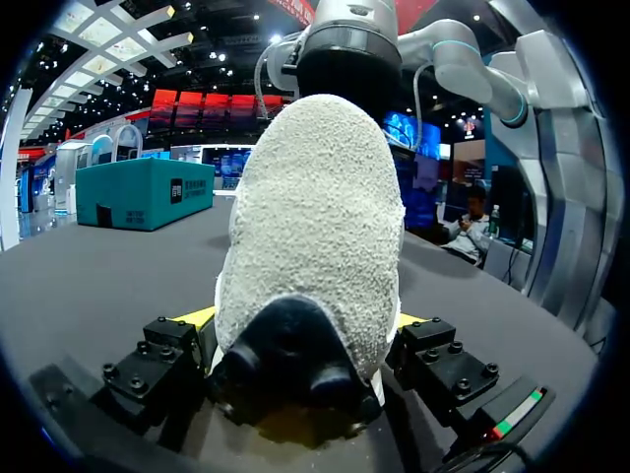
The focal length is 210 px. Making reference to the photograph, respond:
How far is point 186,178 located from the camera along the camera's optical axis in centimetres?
43.4

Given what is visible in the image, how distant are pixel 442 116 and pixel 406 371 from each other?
605.8 cm

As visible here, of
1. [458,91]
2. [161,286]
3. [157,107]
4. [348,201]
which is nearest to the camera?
[348,201]

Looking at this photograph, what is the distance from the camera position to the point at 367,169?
64 millimetres

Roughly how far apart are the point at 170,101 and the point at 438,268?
21.831 feet

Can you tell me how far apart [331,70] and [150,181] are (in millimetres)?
360

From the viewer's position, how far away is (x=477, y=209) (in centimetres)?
141.9

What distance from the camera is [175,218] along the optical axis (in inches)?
15.87

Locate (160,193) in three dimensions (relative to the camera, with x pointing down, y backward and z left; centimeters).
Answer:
(-8.4, -33.1, 29.1)

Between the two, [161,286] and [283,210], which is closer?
[283,210]

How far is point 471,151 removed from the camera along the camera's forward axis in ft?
10.981

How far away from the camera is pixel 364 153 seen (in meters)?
0.064

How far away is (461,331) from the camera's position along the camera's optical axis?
0.130 metres

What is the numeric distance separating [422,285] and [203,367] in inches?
9.47

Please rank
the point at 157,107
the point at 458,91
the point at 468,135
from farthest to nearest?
the point at 157,107, the point at 468,135, the point at 458,91

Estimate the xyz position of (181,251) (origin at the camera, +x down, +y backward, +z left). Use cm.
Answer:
(2.2, -25.1, 17.6)

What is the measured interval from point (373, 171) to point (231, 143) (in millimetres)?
5694

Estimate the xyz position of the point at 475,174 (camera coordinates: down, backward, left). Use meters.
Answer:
(-1.304, -3.237, -3.579)

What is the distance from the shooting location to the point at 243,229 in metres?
0.063

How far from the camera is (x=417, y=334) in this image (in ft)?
0.209

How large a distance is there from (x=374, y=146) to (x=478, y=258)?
6.222 ft

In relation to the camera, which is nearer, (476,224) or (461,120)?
(476,224)

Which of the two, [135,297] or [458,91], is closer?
[135,297]
